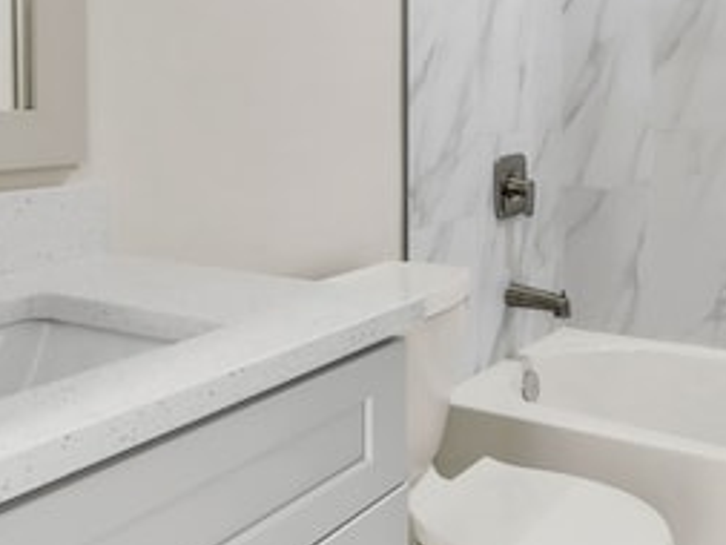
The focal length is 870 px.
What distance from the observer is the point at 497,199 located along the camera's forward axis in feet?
7.77

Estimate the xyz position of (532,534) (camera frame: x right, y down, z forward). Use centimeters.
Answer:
(29, 43, 150)

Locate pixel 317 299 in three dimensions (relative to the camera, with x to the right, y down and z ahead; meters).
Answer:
(-0.05, 0.03, 1.00)

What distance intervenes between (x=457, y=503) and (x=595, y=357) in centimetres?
97

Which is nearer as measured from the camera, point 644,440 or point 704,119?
point 644,440

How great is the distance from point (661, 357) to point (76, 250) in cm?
168

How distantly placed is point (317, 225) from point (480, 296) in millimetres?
706

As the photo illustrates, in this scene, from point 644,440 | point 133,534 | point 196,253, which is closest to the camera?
point 133,534

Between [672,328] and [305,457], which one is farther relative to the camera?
[672,328]

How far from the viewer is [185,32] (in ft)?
4.77

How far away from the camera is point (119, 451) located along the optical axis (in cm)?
72

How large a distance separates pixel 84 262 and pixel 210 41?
443 millimetres

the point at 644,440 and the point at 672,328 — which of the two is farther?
the point at 672,328

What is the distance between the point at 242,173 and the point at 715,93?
144 cm

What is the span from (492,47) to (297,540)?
66.8 inches

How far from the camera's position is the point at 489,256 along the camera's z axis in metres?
2.36

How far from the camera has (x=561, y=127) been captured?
263 centimetres

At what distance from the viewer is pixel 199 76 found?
4.89 ft

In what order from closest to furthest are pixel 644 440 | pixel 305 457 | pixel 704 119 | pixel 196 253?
pixel 305 457, pixel 196 253, pixel 644 440, pixel 704 119

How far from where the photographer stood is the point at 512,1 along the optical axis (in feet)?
7.74

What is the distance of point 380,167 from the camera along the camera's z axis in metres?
1.95

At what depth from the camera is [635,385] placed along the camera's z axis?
7.98ft

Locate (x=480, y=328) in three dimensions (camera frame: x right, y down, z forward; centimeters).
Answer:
(32, 14, 236)
